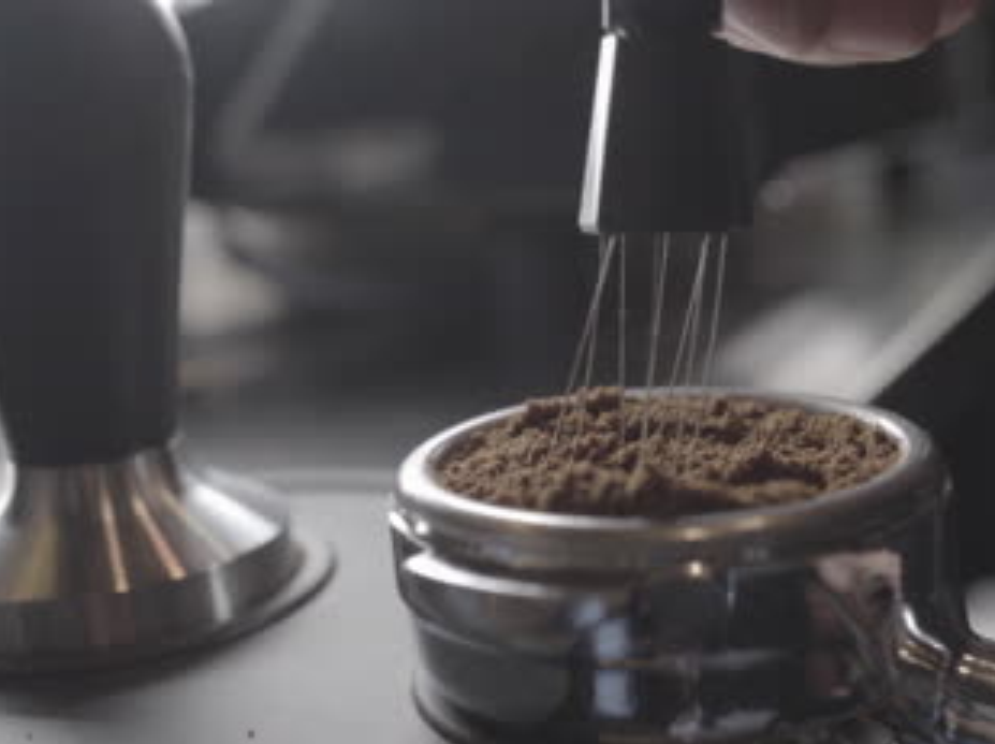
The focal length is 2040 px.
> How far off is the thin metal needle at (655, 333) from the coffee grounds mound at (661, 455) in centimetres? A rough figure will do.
Just about 2 cm.
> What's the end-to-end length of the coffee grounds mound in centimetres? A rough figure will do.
Around 6 cm long.
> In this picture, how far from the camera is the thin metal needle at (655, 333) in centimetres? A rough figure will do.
I'd say 28 cm.
